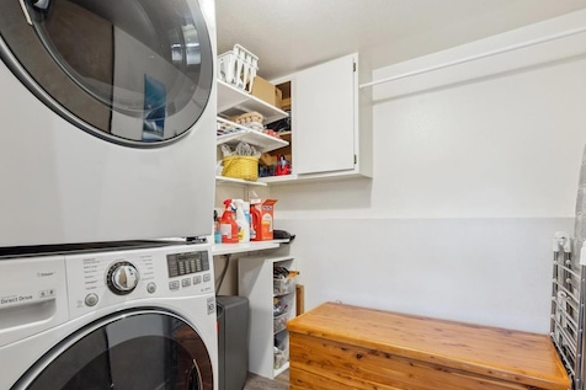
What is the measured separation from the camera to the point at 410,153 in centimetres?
211

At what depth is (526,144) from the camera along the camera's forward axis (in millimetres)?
1829

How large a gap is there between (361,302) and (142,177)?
182 centimetres

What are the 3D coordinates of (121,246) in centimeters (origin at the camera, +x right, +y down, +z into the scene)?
(-46, 14, 76)

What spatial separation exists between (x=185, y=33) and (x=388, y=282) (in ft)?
6.02

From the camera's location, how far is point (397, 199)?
6.96 ft

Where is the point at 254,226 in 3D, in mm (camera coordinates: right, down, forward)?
(-274, 225, 2059)

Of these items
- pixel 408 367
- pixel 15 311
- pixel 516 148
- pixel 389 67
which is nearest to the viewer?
pixel 15 311

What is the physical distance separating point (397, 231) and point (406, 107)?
32.6 inches

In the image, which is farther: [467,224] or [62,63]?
[467,224]

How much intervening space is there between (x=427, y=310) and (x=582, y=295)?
0.84m

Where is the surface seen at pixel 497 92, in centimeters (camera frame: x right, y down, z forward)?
(116, -57, 191)

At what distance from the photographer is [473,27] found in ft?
6.22

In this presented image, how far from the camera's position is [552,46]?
5.98 feet

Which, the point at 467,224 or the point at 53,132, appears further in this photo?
the point at 467,224

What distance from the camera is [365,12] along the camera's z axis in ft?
5.68

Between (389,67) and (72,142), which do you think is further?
(389,67)

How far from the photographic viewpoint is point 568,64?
1.79 m

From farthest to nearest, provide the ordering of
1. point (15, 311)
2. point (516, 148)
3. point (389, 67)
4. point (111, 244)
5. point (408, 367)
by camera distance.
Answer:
1. point (389, 67)
2. point (516, 148)
3. point (408, 367)
4. point (111, 244)
5. point (15, 311)

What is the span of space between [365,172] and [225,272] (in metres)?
1.23

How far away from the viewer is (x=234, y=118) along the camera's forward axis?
2126 millimetres

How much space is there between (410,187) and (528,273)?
78 cm

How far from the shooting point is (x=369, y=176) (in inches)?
86.3
